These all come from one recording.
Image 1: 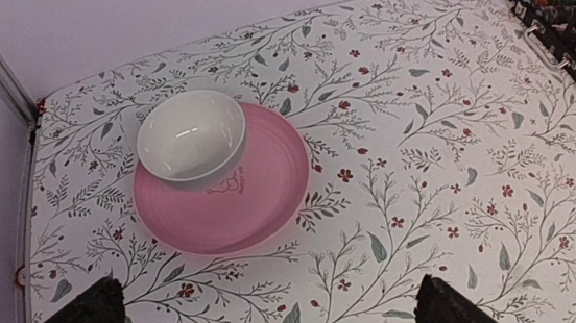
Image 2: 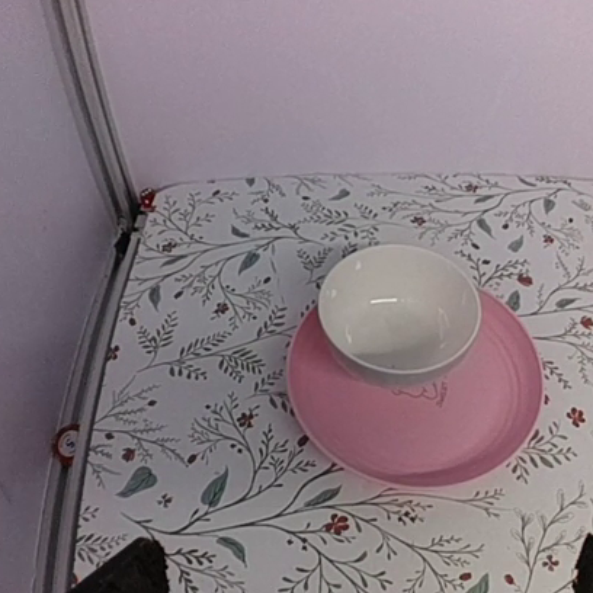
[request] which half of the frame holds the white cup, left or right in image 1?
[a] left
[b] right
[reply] a
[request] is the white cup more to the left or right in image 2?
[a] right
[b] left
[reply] a
